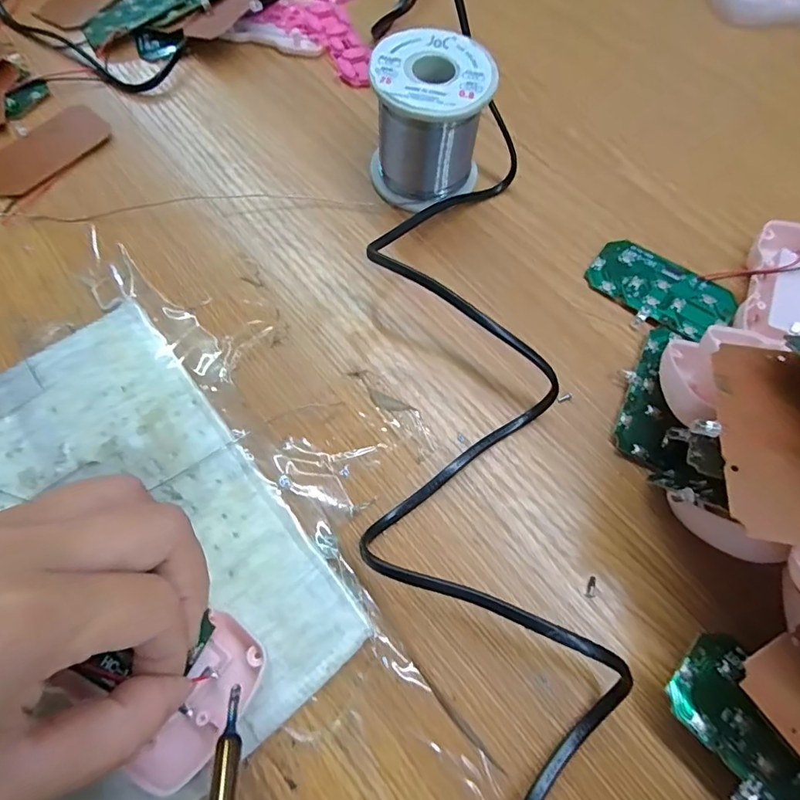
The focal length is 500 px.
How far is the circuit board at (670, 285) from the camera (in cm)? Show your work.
Edge pixels: (594, 257), (729, 323)
True size ≈ 8.0 cm
Size in the image = √((729 - 594)² + (323 - 257)²) = 150 px
Distance = focal length × true size / size in the image = 500 × 8.0 / 150 = 26.7 cm
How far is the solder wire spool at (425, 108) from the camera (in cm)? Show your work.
Edge pixels: (425, 27), (425, 208)
True size ≈ 9.9 cm
Size in the image = 208 - 27 = 181 px
Distance = focal length × true size / size in the image = 500 × 9.9 / 181 = 27.3 cm
